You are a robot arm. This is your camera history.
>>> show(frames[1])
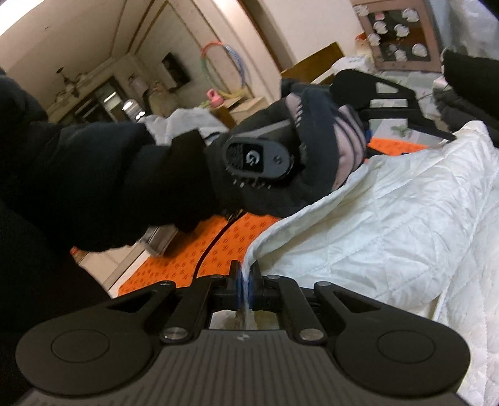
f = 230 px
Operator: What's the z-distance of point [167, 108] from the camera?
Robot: Roughly 430 centimeters
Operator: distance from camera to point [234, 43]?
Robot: Roughly 234 centimeters
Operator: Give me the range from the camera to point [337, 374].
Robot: Roughly 4 centimeters
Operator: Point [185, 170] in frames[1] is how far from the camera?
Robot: Roughly 22 centimeters
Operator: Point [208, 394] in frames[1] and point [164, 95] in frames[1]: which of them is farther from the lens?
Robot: Point [164, 95] in frames[1]
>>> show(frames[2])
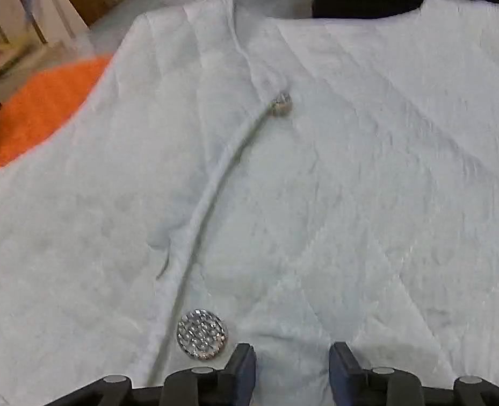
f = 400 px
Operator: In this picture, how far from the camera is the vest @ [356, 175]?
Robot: Roughly 21 centimeters
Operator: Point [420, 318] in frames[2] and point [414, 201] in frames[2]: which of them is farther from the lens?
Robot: Point [414, 201] in frames[2]
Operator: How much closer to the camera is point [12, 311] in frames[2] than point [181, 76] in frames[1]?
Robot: 344 centimeters
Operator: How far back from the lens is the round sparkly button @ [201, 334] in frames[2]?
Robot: Roughly 17 centimeters
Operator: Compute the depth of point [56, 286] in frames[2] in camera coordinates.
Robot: Roughly 22 centimeters
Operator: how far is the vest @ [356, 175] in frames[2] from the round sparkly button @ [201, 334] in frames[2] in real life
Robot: Roughly 12 centimeters
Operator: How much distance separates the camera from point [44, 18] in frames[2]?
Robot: Roughly 250 centimeters
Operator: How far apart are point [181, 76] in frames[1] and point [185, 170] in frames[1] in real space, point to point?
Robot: Roughly 433 centimeters
